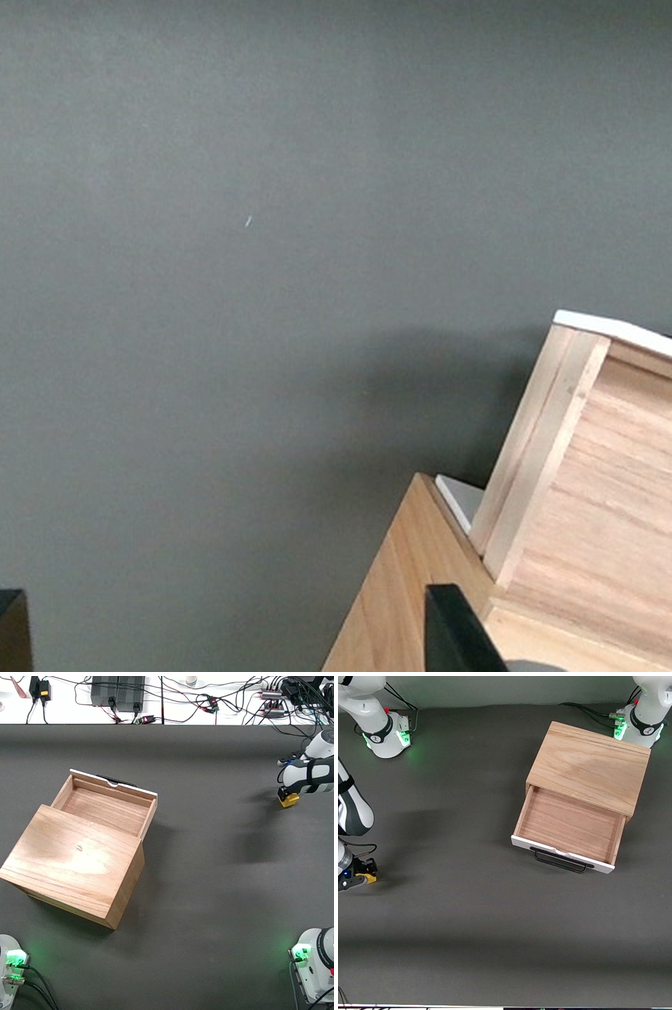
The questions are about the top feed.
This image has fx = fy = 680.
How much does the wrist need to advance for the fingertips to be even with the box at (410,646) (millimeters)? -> 290mm
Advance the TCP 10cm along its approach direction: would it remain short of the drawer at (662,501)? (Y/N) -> Y
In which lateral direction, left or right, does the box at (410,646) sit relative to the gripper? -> Right
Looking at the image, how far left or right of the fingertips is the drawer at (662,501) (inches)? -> 10.9in right
